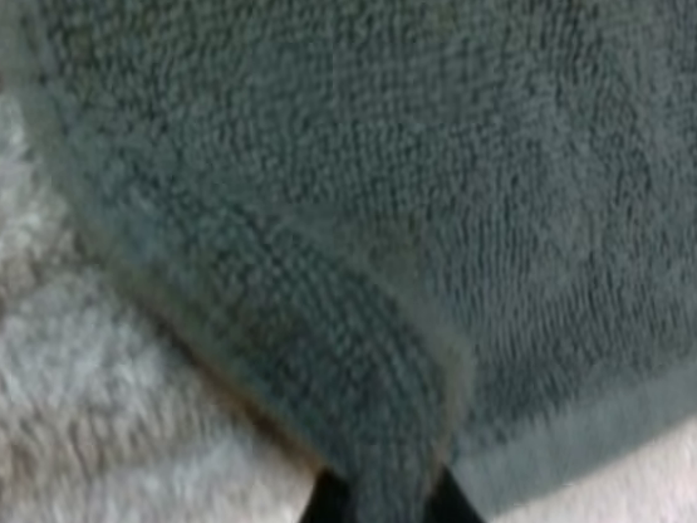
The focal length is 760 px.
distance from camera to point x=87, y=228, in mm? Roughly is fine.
101
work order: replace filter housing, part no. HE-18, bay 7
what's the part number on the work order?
HE-18
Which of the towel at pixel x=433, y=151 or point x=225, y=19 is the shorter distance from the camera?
point x=225, y=19
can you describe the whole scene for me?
a dark grey-green cloth with a looped weave and a flat hemmed border fills most of the view. two dark tips at the bottom edge seem to be gripping it, bunching it into a fold. underneath is a soft, fuzzy surface in pale beige and whitish tones.
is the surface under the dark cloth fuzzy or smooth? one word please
fuzzy
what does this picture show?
a close-up of a grey-green terry cloth being pinched at its edge by dark gripper tips, over a fluffy pale surface.
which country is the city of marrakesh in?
marrakesh is in morocco.
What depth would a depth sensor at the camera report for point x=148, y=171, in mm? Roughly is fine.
104
